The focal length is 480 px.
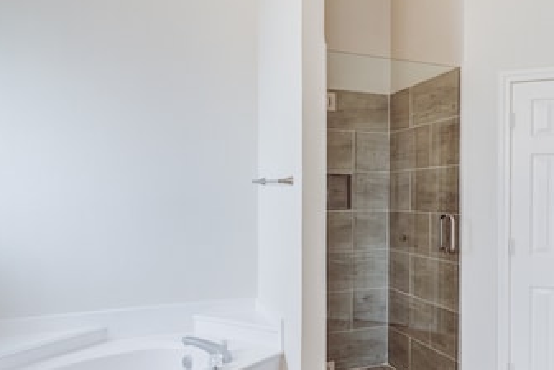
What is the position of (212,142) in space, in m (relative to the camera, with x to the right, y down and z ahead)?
(-0.39, -0.27, 3.27)

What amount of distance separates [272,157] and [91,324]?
1466mm

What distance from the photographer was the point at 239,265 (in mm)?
3317

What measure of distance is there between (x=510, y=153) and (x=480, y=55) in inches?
24.1

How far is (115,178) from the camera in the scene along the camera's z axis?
3.11 metres

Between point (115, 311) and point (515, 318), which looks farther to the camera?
point (115, 311)

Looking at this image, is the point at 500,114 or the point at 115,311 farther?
the point at 115,311

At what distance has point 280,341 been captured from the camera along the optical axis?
2.68m

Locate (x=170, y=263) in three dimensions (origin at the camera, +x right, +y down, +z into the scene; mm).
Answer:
(-655, 510, 3205)

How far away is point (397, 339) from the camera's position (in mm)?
3429

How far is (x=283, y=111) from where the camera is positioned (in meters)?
2.74

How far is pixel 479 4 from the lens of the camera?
2.71 m

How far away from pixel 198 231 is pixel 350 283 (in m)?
1.13

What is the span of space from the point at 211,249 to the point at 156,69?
1.19 metres

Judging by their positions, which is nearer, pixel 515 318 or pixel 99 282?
pixel 515 318

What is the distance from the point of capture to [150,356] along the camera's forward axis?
2.91 meters

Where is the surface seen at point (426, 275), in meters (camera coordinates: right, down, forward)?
(1.03, 0.62, 3.14)

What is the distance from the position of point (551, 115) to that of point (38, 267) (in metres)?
3.03

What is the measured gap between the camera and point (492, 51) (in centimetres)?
264

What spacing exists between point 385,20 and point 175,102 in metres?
1.78

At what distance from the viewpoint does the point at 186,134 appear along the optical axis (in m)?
3.23
